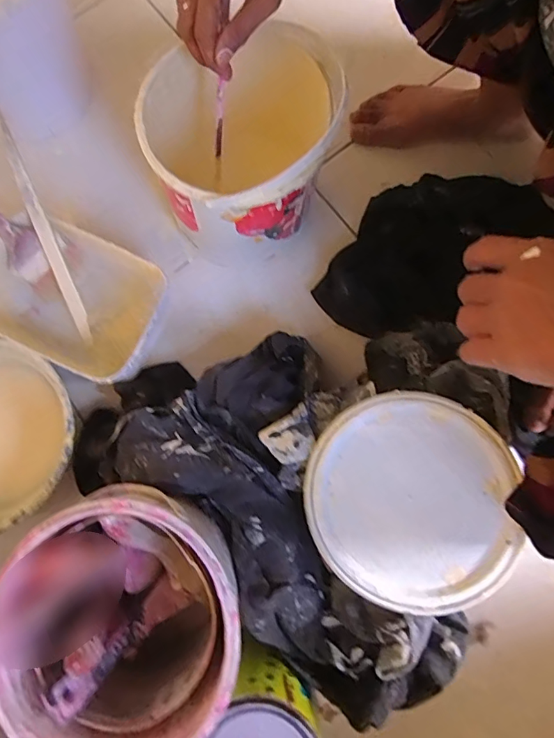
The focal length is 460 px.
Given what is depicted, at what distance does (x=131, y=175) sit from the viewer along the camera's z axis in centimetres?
58.8

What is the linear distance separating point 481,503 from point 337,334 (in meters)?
0.232

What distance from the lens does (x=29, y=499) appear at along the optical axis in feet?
1.613

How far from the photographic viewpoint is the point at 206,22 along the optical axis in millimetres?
334

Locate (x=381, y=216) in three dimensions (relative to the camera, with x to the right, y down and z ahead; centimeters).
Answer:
(12.3, -18.3, 54.5)

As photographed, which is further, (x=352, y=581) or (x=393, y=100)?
(x=393, y=100)

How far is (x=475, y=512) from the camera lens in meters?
0.413

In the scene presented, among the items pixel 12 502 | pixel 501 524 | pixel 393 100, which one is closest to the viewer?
pixel 501 524

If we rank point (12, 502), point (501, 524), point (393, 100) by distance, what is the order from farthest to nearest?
point (393, 100)
point (12, 502)
point (501, 524)

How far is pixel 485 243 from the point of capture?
0.266 meters

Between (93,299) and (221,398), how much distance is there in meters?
0.230

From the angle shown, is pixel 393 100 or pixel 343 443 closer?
pixel 343 443

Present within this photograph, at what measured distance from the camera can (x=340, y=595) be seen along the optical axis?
0.439 metres

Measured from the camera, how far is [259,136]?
56.8 centimetres

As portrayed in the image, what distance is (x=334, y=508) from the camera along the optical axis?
42.2cm

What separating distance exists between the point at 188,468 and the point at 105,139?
1.513 ft

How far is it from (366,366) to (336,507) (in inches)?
7.10

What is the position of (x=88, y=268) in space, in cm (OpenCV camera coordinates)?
(-23.0, -12.3, 53.3)

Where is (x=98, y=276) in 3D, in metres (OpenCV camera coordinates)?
(-0.220, -0.115, 0.541)

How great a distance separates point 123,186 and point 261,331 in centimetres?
27.1

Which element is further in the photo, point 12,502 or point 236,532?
point 12,502

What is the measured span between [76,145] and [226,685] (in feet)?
2.013

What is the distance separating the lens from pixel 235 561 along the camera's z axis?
1.354 ft
